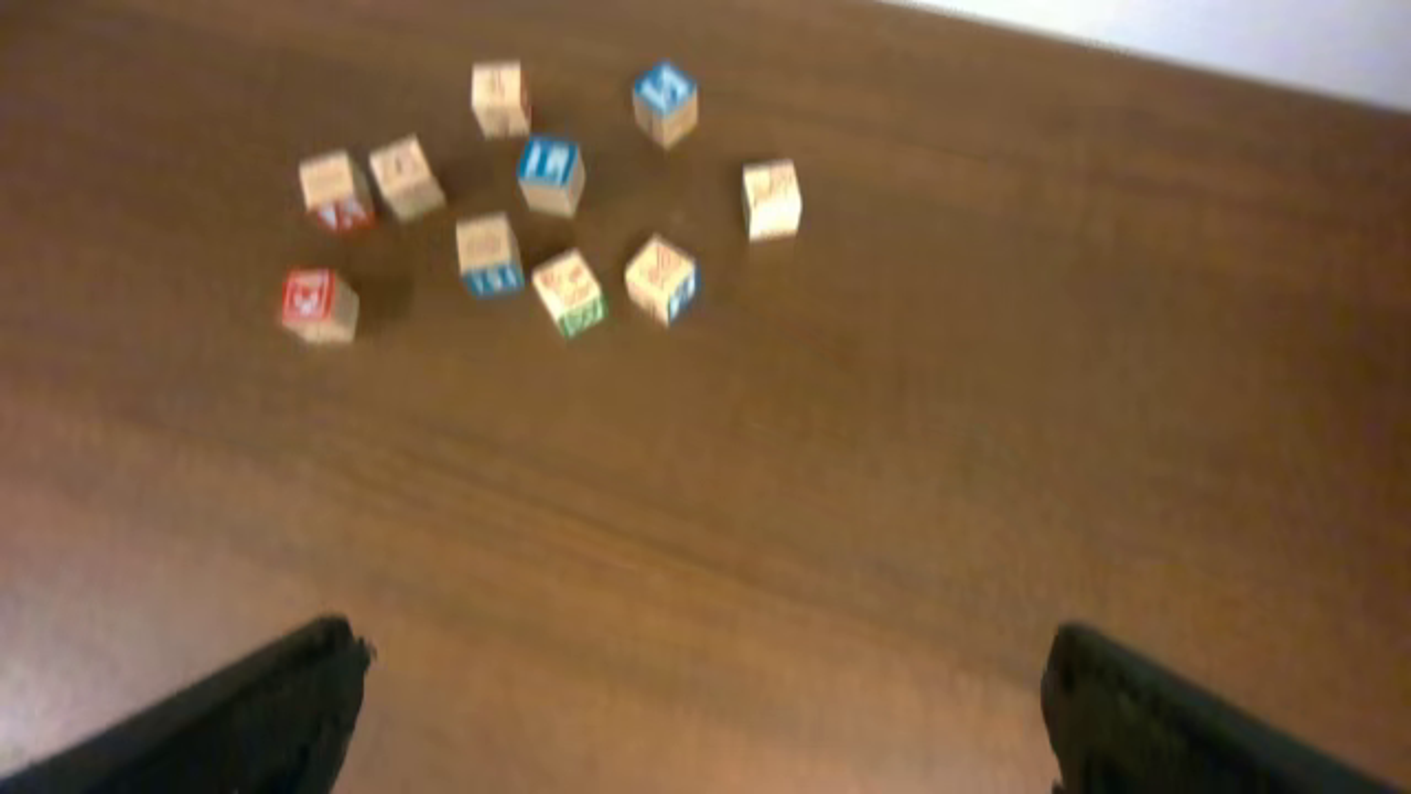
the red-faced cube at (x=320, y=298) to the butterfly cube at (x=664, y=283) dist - 7.6 inches
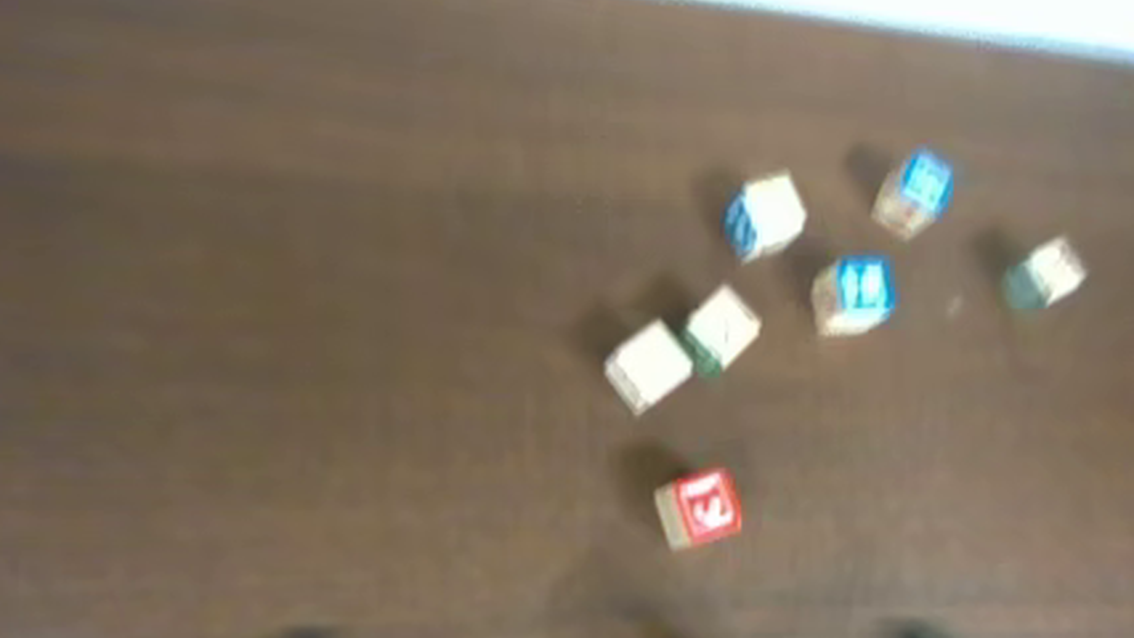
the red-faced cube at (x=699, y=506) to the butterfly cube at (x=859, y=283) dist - 6.3 inches
